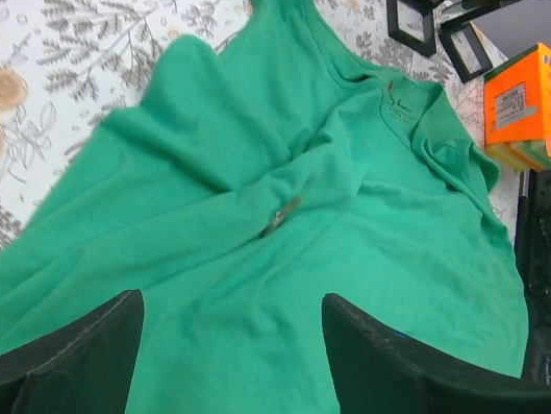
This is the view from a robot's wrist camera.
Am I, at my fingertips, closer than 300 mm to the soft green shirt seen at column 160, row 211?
Yes.
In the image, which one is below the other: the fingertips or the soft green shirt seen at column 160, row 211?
The fingertips.
